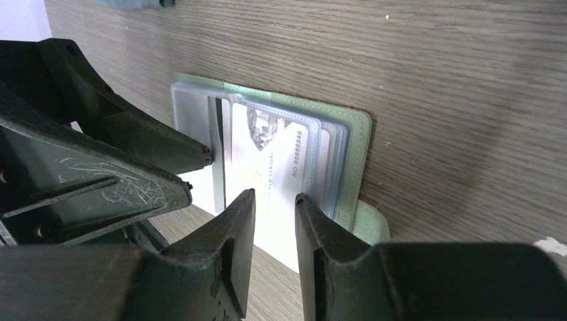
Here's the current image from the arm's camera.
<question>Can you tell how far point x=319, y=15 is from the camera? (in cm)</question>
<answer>Roughly 12.8 cm.</answer>
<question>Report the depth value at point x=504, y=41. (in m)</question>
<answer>Estimated at 0.088 m.</answer>
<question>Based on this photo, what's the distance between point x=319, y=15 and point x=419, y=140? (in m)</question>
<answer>Looks like 0.070 m.</answer>
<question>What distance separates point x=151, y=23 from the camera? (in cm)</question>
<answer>Depth: 22.6 cm.</answer>
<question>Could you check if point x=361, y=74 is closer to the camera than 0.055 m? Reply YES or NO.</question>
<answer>NO</answer>
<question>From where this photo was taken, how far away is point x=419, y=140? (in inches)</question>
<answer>Estimated at 4.5 in.</answer>
